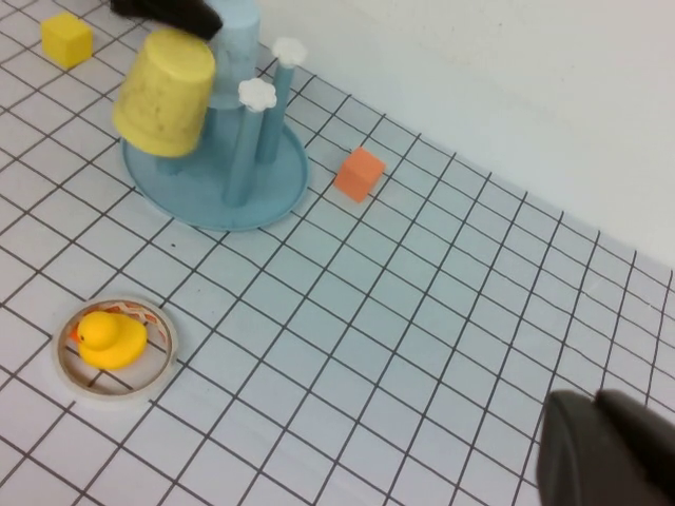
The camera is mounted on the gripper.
Question: Tell me how wide the yellow duck is.
Answer: 5.1 centimetres

Question: Tell me how wide the orange cube is.
Answer: 3.8 centimetres

Question: Tell me how wide the yellow cup is.
Answer: 6.9 centimetres

